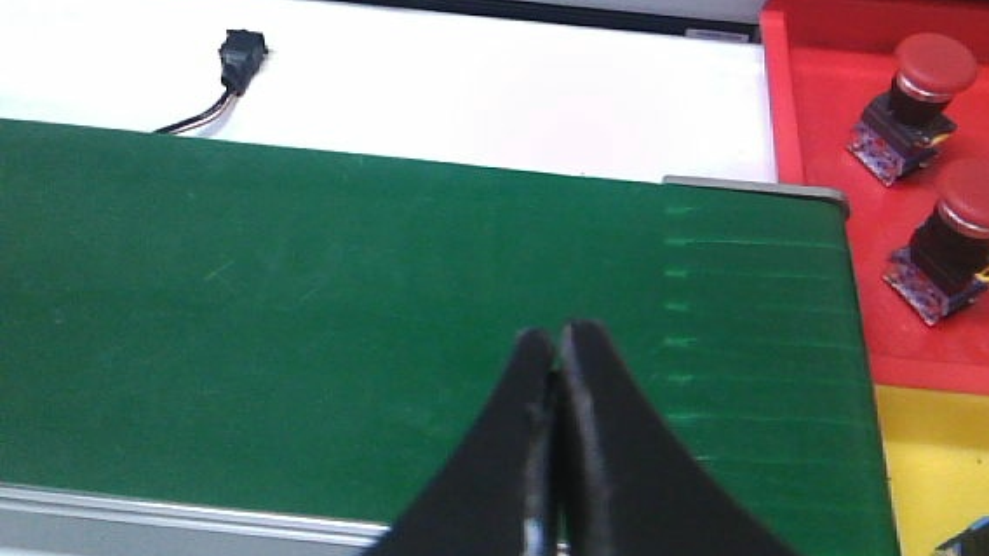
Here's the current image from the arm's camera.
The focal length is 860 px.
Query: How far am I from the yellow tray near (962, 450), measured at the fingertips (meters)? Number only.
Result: 0.312
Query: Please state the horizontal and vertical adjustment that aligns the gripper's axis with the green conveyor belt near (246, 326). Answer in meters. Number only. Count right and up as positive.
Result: [-0.114, -0.095]
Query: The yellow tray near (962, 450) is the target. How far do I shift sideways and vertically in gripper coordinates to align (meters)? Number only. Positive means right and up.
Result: [0.167, -0.170]
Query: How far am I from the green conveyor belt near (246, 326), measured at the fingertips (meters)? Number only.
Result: 0.227
